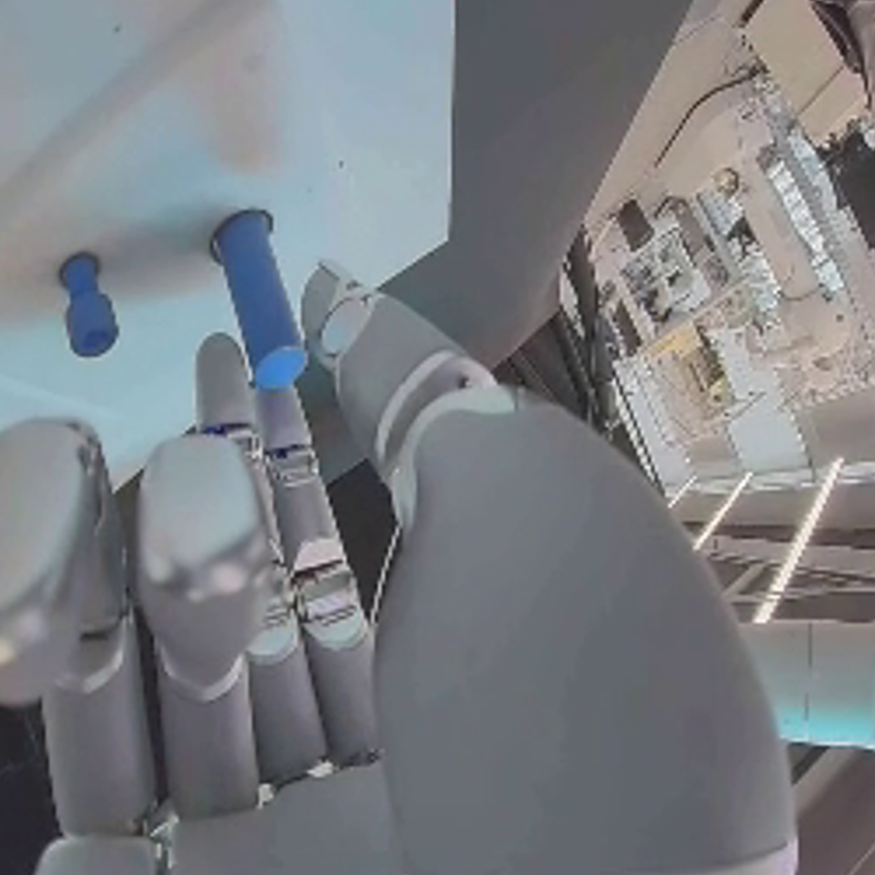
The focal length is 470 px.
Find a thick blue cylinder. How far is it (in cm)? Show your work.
Position in the image: (274, 351)
Opposite edges: (237, 214), (282, 386)
Span in pixels = sqrt((282 - 237)**2 + (386 - 214)**2) = 178 px
Real span ~ 4.7 cm
Depth = focal length * real span / span in pixels = 470 * 4.7 / 178 = 12.4 cm
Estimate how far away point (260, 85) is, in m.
0.10
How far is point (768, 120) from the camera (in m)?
1.88
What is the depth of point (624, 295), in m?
2.95
